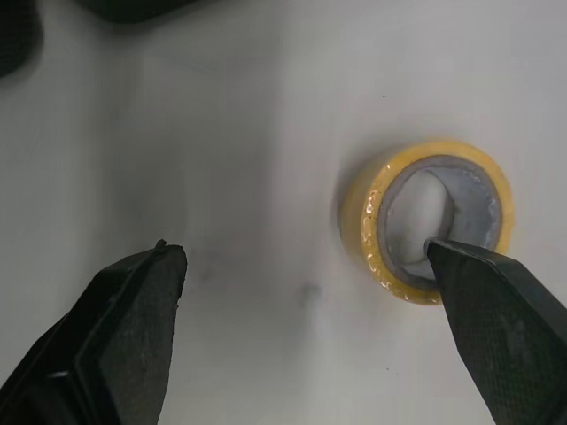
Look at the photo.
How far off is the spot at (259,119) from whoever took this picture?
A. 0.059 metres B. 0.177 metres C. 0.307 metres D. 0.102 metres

D

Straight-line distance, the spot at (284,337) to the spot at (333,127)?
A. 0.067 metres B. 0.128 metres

A

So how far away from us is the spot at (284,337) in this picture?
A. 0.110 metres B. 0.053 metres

A

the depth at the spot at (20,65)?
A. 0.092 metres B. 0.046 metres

A

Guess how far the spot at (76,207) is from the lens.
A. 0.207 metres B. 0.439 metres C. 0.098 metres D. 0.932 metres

C

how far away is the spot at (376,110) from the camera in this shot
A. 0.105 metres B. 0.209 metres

A

